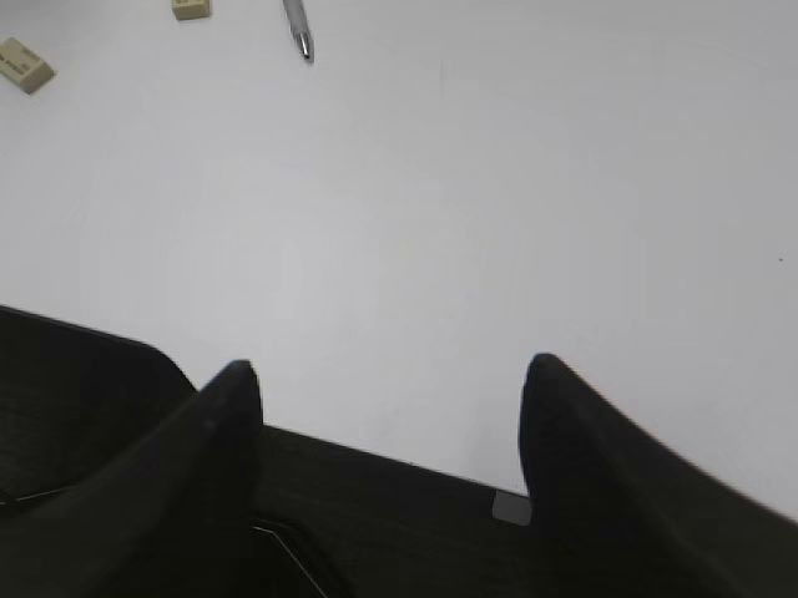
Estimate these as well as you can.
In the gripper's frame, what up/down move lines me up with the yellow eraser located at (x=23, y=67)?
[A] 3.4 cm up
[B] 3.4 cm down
A
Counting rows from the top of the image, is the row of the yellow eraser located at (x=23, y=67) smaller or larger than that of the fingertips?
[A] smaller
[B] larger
A
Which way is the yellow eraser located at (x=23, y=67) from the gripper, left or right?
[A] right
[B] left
B
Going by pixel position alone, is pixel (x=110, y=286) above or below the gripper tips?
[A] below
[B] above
B
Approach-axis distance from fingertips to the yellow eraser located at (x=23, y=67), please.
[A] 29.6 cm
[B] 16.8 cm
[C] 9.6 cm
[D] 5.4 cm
A
